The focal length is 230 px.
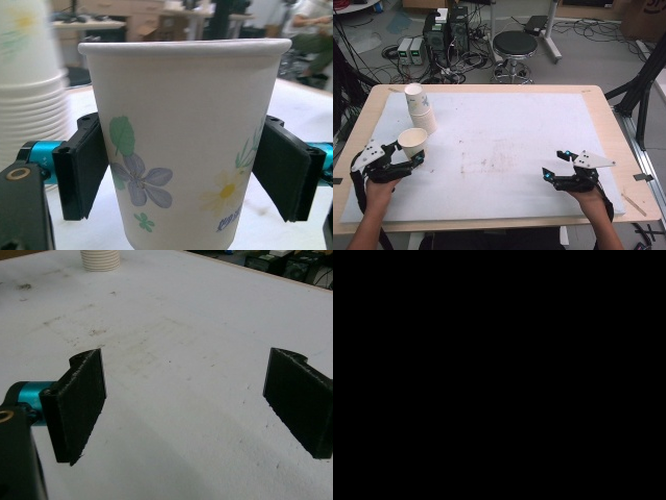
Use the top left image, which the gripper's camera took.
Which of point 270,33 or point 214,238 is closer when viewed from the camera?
point 214,238

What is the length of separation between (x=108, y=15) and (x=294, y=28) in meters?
2.160

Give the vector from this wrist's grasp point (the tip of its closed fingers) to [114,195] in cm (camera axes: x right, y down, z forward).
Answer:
(-5.4, 6.0, 10.0)

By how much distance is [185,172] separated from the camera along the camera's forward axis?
7.1 cm

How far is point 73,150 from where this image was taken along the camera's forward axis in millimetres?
69

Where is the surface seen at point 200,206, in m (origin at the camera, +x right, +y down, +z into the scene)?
(0.011, 0.028, 0.077)

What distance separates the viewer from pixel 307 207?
0.076 metres

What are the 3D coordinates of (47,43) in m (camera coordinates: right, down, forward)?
(-0.090, -0.062, 0.166)

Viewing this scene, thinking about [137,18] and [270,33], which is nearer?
[137,18]

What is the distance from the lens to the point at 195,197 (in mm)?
75

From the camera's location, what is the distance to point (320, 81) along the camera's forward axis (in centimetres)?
278.4

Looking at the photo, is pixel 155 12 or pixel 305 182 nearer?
pixel 305 182

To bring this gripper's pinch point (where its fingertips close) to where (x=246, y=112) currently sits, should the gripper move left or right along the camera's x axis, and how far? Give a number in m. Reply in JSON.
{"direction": "right", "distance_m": 0.019}

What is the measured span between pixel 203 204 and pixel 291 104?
47.8 cm

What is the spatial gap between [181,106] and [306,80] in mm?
3281

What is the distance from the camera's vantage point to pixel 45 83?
0.559 feet

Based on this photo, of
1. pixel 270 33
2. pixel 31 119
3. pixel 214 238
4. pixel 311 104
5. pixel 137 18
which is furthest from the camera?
pixel 270 33

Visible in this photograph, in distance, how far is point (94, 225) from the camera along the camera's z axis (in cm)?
18.3

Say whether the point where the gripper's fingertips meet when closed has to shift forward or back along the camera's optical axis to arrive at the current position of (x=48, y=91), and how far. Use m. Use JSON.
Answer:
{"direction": "forward", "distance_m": 0.061}

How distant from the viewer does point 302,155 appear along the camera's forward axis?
0.233ft

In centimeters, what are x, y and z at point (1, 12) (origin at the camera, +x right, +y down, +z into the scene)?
(-10.6, -7.2, 13.9)

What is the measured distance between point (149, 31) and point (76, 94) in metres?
2.316

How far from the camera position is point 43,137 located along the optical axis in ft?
0.611

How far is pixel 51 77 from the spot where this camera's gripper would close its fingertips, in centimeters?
12.3

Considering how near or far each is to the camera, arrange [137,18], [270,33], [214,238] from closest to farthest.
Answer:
[214,238] < [137,18] < [270,33]

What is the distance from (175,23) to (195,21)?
1.402 feet
